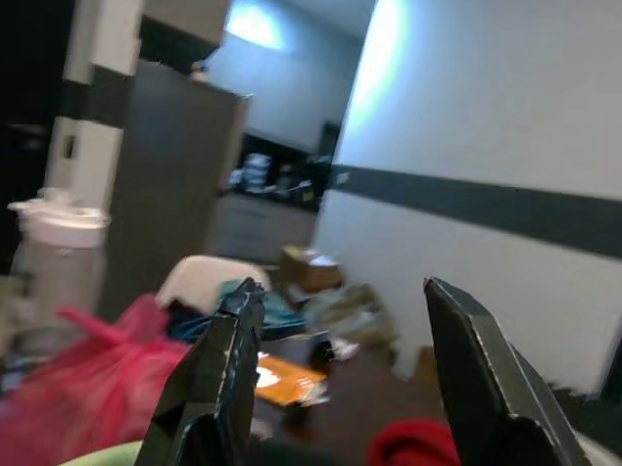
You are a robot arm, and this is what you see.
**Question:** Need depth of point (494, 341) from the camera. Answer in mm.
**Answer:** Looks like 77mm.

**Question:** Which of these two is further from the camera: point (223, 428), point (250, 309)?
**Answer:** It would be point (250, 309).

**Question:** Distance of point (181, 403) from the lens? Answer in mm.
**Answer:** Roughly 70mm.

**Question:** distance camera point (28, 425)
Answer in mm.
**Answer:** Estimated at 330mm.

**Question:** Length of the straight line joining point (223, 428) and point (181, 403)? Answer in mm.
**Answer:** approx 9mm

**Question:** How far does the camera sit from point (11, 325)? Answer in mm.
**Answer:** Estimated at 386mm.

**Question:** Range to point (152, 313)? Answer in mm.
**Answer:** It's about 420mm away.

**Question:** Between point (28, 425) and point (494, 341), how far is it? Answer in mm.
**Answer:** 396mm

